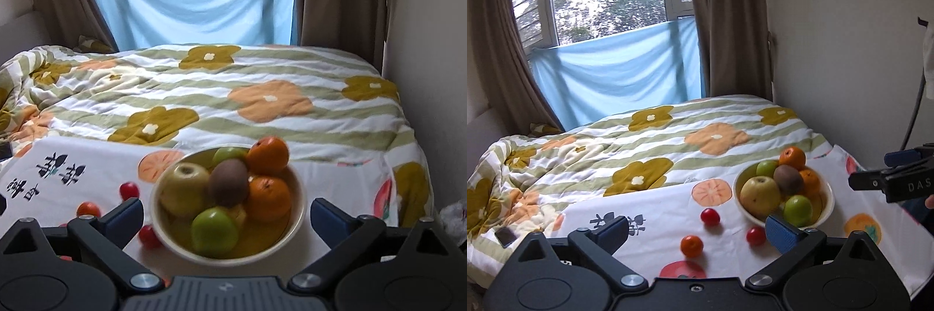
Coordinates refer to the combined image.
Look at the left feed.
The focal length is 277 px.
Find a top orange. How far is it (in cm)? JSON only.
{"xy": [267, 155], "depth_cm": 34.6}
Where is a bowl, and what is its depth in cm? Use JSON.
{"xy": [297, 204], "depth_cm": 32.8}
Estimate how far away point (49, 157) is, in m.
0.482
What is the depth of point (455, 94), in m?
0.660
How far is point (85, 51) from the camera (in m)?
1.640
